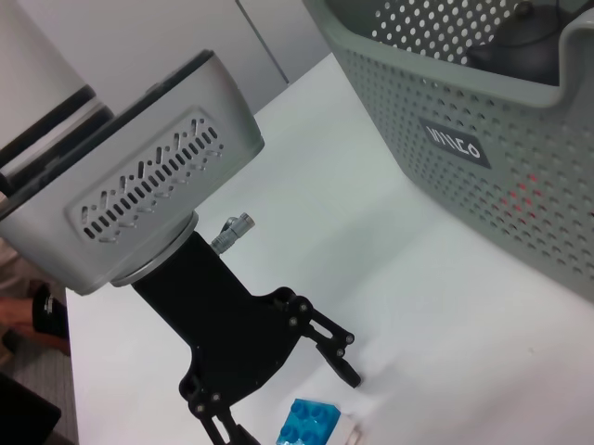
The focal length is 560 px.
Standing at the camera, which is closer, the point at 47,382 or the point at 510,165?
the point at 510,165

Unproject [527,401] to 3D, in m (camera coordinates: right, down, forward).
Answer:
(0.118, 0.093, 0.298)

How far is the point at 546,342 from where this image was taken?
315 millimetres

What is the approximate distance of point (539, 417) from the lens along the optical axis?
0.289 metres

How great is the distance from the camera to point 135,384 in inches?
18.96

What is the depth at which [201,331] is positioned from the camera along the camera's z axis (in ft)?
0.848

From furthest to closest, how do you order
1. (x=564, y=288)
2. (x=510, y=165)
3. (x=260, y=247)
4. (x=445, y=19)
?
(x=260, y=247), (x=445, y=19), (x=564, y=288), (x=510, y=165)

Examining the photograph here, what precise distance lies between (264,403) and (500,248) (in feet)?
0.628

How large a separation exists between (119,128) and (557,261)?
0.764 feet

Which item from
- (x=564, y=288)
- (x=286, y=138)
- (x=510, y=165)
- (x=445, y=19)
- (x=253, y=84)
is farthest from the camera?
(x=253, y=84)

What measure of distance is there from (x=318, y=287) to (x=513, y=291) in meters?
0.150

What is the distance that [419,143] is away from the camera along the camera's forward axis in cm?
35.6

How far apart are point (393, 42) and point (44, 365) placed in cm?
186.6

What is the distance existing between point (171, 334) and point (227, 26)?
0.459 metres

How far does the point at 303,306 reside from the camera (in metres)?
0.293

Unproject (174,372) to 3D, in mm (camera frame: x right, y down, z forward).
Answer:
(-106, 121, 465)

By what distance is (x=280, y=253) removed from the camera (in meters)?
0.498

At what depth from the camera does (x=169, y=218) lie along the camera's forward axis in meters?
0.217

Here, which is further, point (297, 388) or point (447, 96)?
point (297, 388)

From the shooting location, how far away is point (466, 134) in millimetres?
288

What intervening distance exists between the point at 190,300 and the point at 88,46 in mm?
586

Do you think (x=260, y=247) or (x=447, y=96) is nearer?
(x=447, y=96)

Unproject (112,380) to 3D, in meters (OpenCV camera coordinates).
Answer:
(-0.168, 0.138, 0.501)
